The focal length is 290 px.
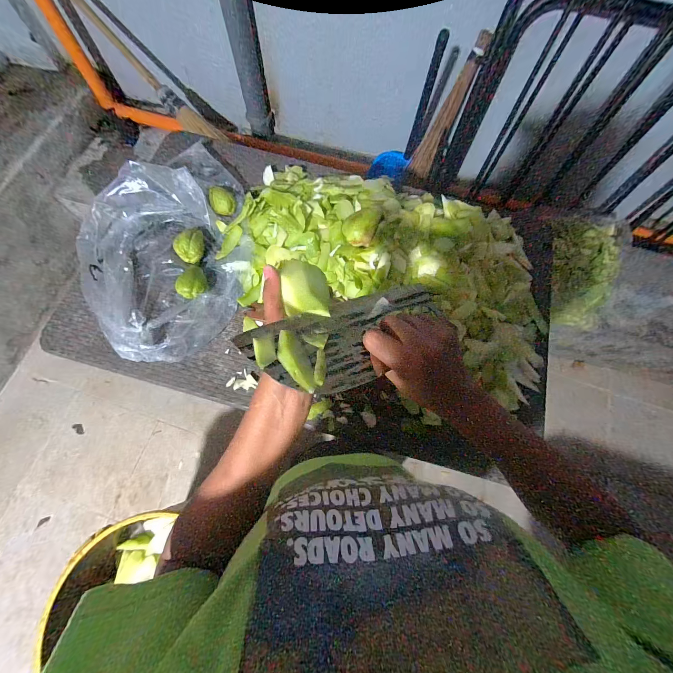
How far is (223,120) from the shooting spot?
1.37 metres

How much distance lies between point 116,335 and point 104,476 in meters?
1.00

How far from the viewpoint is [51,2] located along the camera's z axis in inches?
42.31

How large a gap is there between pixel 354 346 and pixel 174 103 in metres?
1.48

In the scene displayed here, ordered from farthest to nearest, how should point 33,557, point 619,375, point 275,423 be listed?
1. point 619,375
2. point 33,557
3. point 275,423

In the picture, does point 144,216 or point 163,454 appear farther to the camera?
point 163,454

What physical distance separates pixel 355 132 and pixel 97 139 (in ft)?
3.95

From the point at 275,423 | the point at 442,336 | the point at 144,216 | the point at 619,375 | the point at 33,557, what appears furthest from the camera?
the point at 619,375

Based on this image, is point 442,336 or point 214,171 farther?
point 214,171

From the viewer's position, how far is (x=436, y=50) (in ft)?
2.57

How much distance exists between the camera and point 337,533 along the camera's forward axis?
218 mm

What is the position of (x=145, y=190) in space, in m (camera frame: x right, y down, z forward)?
(-0.459, -0.351, 0.697)

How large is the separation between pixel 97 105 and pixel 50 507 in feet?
5.79

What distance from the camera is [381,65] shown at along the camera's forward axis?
3.521 feet

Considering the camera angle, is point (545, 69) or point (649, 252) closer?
point (545, 69)

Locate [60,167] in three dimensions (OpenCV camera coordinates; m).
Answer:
(-1.223, -0.749, 1.282)

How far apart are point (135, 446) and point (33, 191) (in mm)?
1167

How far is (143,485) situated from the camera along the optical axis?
3.986ft

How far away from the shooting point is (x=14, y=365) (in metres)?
1.34

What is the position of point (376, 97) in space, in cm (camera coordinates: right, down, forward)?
(15.8, -94.8, 114.9)

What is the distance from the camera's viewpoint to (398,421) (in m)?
0.65

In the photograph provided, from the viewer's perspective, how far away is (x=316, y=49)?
1.11 m

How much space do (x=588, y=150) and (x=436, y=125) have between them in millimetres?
509
